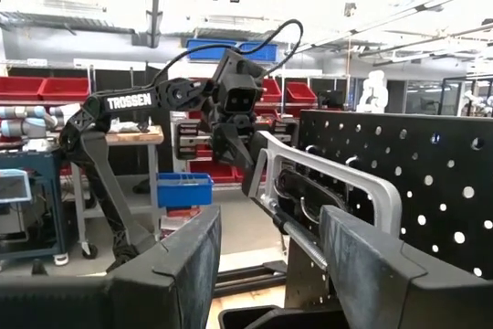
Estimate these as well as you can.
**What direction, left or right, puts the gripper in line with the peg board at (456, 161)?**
Confirmed: right.

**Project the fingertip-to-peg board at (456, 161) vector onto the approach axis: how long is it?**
3.0 in forward.

